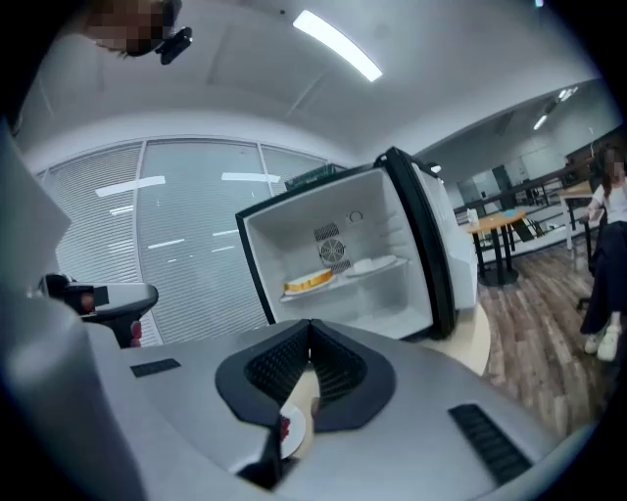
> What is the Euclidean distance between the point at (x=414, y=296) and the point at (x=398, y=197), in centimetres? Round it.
26 cm
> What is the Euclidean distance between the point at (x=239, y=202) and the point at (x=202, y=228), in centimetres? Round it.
38 cm
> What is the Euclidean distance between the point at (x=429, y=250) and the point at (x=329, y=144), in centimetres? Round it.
267 cm
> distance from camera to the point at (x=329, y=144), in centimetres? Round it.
223 cm
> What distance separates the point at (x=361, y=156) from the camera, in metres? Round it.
2.62 m
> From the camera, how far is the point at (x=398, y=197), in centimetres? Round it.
31 cm
